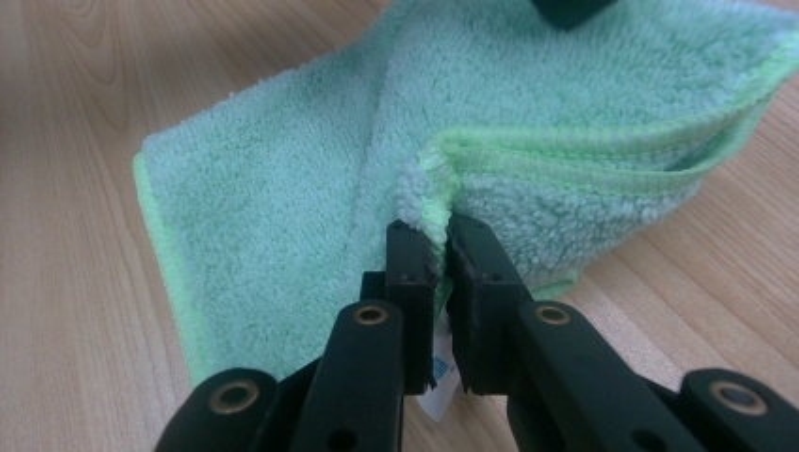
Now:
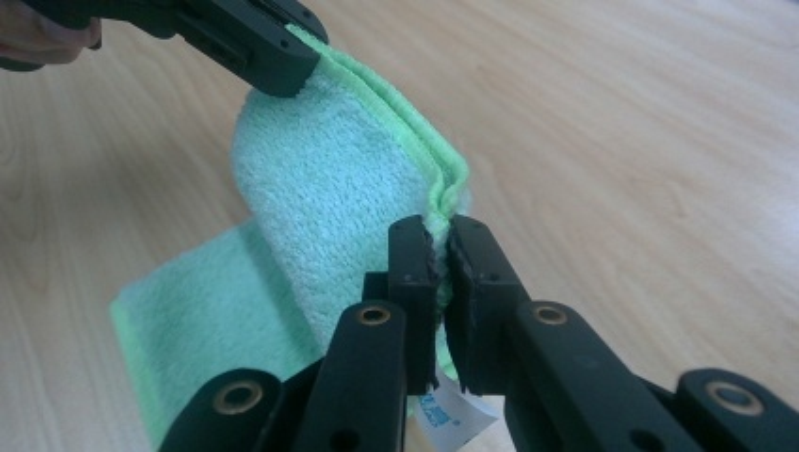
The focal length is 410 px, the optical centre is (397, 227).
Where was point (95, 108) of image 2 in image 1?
out of view
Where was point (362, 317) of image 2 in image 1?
on the gripper
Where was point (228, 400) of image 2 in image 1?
on the gripper
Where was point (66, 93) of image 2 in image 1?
out of view
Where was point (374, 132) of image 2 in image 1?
out of view
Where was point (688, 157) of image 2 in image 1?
out of view
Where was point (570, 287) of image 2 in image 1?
out of view
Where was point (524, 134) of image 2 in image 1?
out of view
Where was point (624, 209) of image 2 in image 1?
out of view
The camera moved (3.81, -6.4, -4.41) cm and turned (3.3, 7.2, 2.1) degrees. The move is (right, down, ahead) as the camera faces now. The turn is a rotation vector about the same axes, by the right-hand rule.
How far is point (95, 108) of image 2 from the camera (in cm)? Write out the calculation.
Match in image 1: out of view, so can't triangulate
Estimated depth ≈ 29.2 cm
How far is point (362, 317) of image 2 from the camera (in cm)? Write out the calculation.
Match in image 1: it moves with the camera, so can't triangulate
Estimated depth ≈ 6.8 cm
